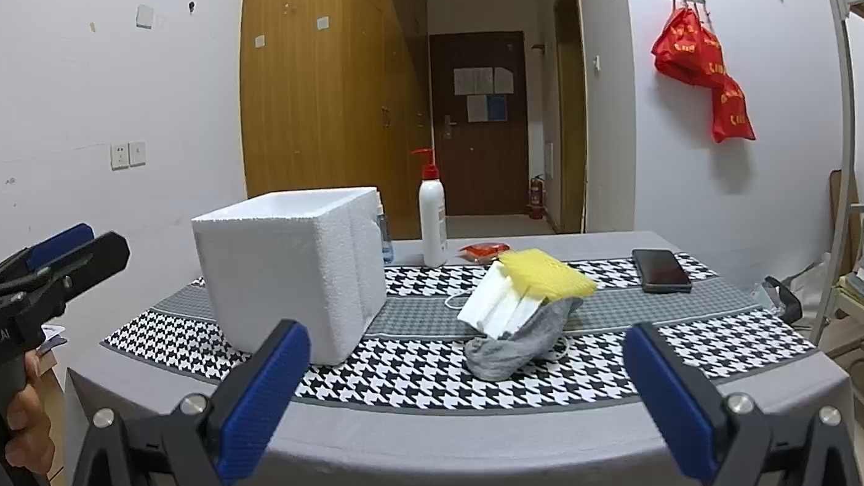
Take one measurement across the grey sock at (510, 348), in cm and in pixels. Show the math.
Physical span ≈ 10.3 cm
Opposite edges: (468, 368), (565, 323)
Span in pixels = √((565 - 468)² + (368 - 323)²) = 107 px
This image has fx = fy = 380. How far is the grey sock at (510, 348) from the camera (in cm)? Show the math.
Depth = focal length × physical span / span in pixels = 380 × 10.3 / 107 = 36.6 cm
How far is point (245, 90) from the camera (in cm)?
161.0
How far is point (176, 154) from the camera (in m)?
1.19
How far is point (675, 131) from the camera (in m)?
1.42
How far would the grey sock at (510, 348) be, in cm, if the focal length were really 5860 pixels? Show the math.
Depth = focal length × physical span / span in pixels = 5860 × 10.3 / 107 = 564.1 cm
